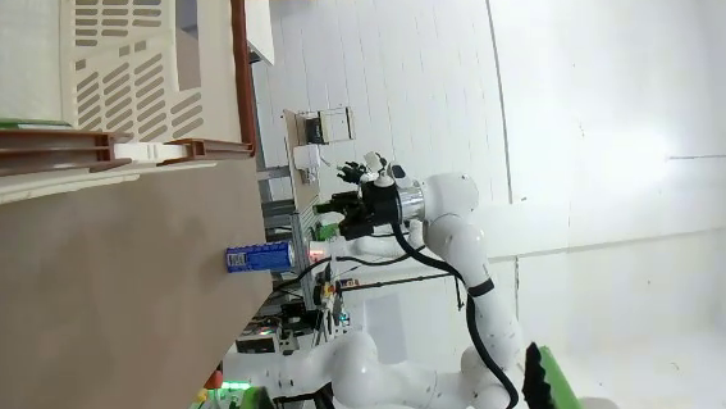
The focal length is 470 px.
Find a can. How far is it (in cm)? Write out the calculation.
Position in the image: (259, 258)
Opposite edges: (225, 259), (292, 255)
Size in pixels = sqrt((292 - 225)^2 + (259 - 255)^2) = 67 px
Real size: about 13.4 cm
Distance from the camera = focal length * real size / size in pixels = 470 * 13.4 / 67 = 94.0 cm
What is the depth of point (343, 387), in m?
1.032
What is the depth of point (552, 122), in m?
3.999
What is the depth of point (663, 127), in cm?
388.4
